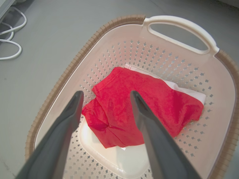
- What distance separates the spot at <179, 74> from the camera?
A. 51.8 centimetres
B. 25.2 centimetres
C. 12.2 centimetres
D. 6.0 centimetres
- B
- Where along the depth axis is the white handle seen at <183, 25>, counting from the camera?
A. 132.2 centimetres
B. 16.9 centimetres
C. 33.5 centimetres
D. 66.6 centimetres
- B
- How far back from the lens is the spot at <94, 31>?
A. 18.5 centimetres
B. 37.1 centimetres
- B
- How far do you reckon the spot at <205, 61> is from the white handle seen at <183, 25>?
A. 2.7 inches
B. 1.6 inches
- A
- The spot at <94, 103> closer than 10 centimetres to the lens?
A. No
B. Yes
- A
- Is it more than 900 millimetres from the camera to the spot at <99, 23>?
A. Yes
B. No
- B
